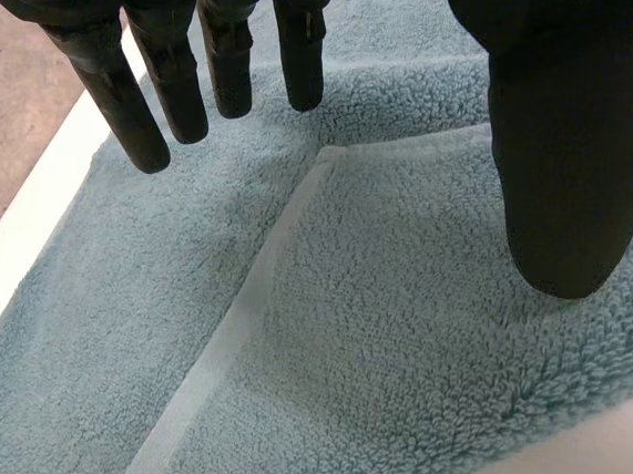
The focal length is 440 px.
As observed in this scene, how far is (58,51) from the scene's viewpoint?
51.4 cm

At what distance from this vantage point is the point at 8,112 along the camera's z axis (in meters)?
0.48

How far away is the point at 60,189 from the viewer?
416 millimetres

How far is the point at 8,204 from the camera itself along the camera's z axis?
0.48 meters

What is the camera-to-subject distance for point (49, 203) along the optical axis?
1.362ft

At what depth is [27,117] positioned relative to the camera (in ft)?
1.62

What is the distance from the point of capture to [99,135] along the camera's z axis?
424 mm
